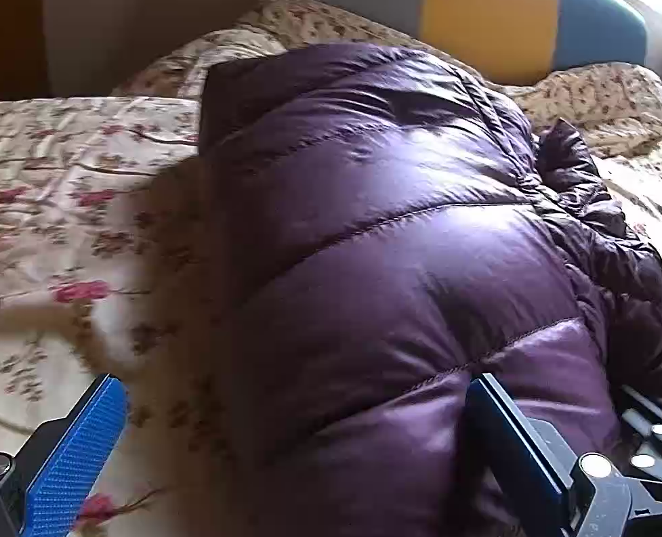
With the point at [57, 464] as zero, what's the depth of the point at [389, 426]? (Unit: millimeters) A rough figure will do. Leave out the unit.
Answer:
37
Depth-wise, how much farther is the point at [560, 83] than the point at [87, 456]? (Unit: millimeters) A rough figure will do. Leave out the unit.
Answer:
822
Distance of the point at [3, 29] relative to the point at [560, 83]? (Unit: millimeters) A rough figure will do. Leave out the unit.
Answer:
1760
